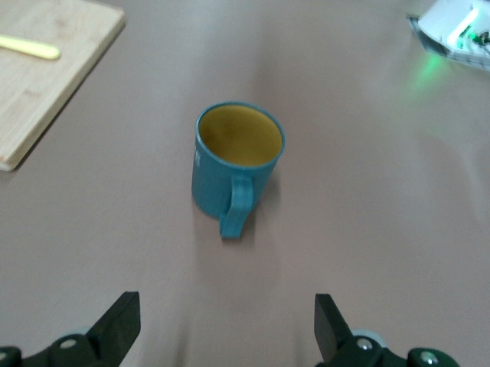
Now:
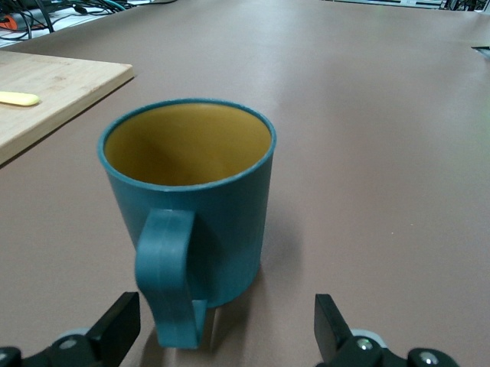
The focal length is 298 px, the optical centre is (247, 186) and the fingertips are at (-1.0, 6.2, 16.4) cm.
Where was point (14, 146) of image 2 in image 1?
[61, 101]
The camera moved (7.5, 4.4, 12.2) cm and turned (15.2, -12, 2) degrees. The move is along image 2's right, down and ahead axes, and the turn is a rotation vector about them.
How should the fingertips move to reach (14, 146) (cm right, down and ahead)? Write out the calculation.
In image 1: (61, 101)
Lens distortion: small
With the camera's turn undone = (61, 101) rotated by (-15.2, 12, -2) degrees = (142, 191)
Disparity in x = 142 − 14 = 128 px
Pixels from centre = 142 − 247 = -105 px
Depth = (focal length × move right − pixels from centre × move ahead) ÷ disparity = (298 × 7.5 − (-105) × 12.2) ÷ 128 = (2235 − (-1281)) ÷ 128 = 3516 ÷ 128 = 27.5 cm
Right of the camera ≈ -21.8 cm
Down from the camera ≈ -3.8 cm
Offset = (right, down, depth) − fingertips = (-21.8, -3.8, 27.5) − (-1.0, 6.2, 16.4) = (-20.8, -10.0, 11.1) cm
Between the fingers? no
